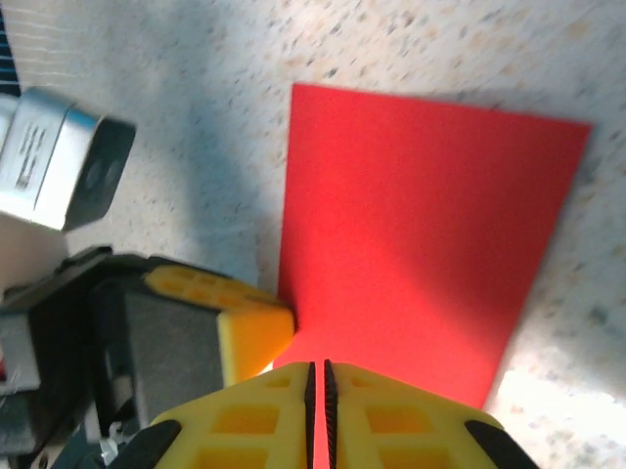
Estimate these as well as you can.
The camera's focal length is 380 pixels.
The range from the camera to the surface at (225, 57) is 16.9 cm.
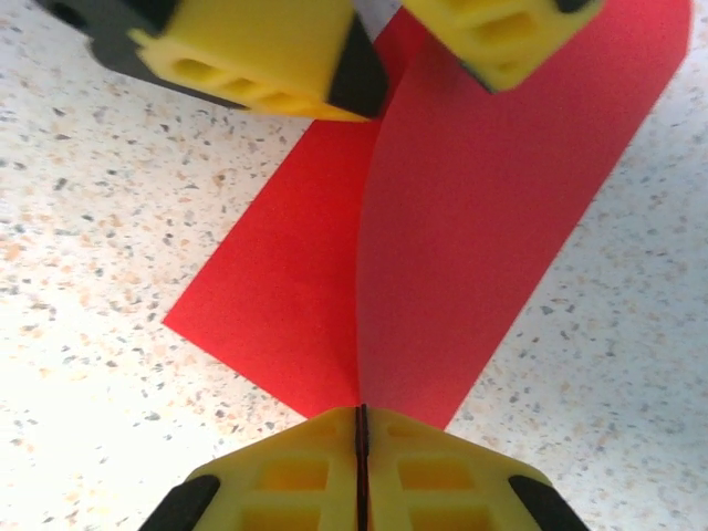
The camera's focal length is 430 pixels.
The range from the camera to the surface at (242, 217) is 14.1 cm.
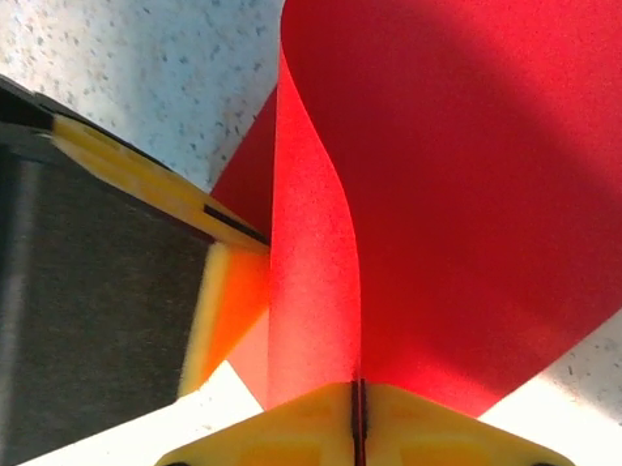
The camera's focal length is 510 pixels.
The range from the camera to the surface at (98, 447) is 21.5 cm.
